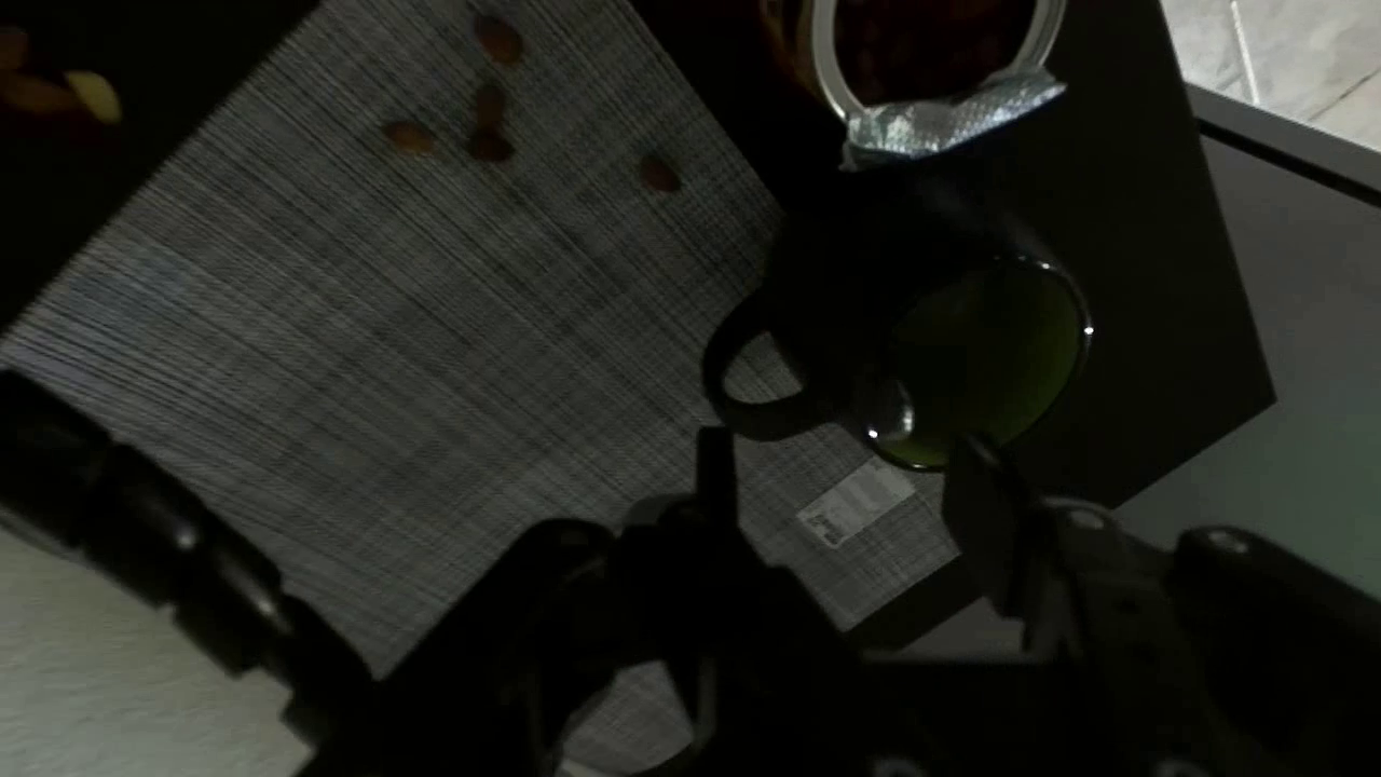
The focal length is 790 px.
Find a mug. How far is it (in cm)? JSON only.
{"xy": [918, 305], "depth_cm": 24.8}
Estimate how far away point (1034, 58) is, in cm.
27.1
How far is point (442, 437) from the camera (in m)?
0.360
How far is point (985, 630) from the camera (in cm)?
56.0
